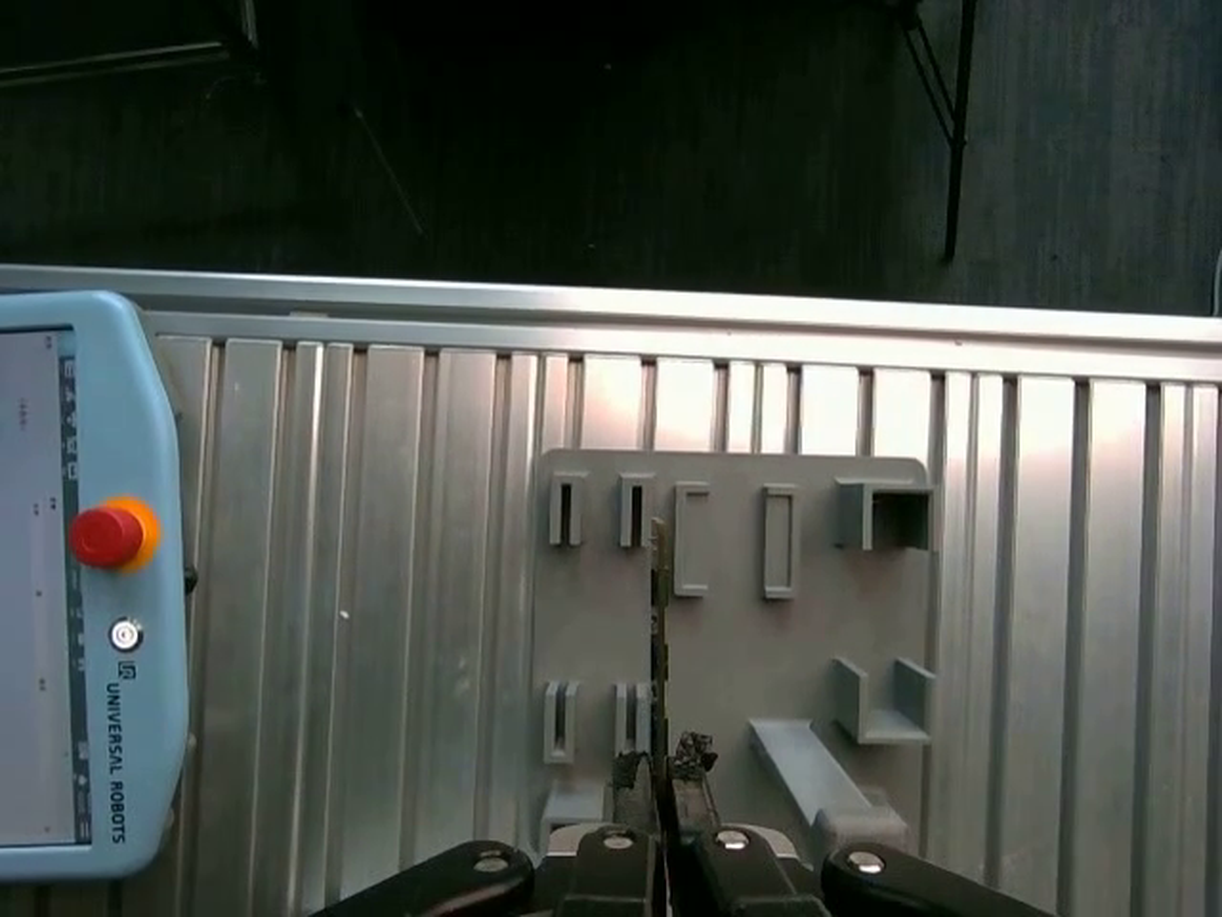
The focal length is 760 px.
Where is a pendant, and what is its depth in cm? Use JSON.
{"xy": [60, 572], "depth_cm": 37.6}
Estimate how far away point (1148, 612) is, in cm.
40.8
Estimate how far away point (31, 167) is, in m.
1.244
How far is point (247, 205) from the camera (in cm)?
123.8
